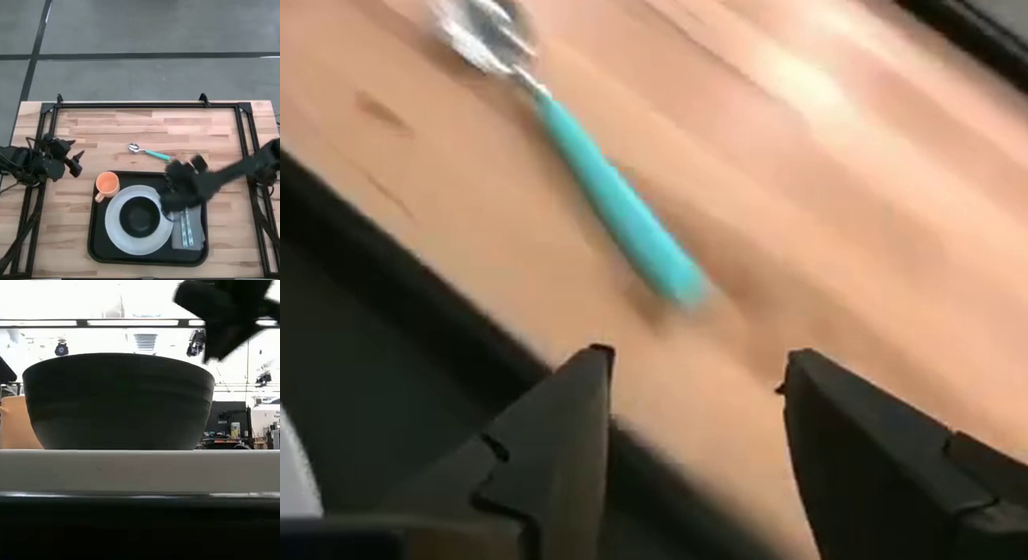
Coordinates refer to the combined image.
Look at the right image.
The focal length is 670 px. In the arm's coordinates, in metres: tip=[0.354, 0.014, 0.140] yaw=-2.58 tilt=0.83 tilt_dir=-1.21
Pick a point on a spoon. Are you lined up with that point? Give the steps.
Spoon: at (580, 151)
Spot straight below the gripper: (586, 500)
Error right in the image ~ -0.010 m
Error up in the image ~ 0.150 m
Image right, in the arm's axes = (cos(yaw), sin(yaw)) = (cos(-2.58), sin(-2.58)) = (-0.846, -0.533)
Image up, in the arm's axes = (-sin(yaw), cos(yaw)) = (0.533, -0.846)
Move = error right * image right + error up * image up = -0.010 * (-0.846, -0.533) + 0.150 * (0.533, -0.846) = (0.088, -0.122) m
Goal = tip + move = (0.354, 0.014) + (0.088, -0.122) = (0.442, -0.108) m
Distance to move = sqrt(0.088**2 + (-0.122)**2) = 0.150 m
Lined up (within 0.02 m)? 0.150 >= 0.02, so no
